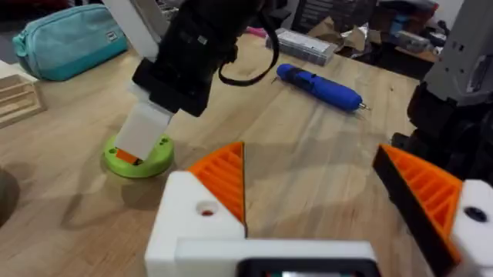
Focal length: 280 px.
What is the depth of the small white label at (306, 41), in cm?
87.6
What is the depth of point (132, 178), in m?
0.362
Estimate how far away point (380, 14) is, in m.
1.755
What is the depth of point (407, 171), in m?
0.147
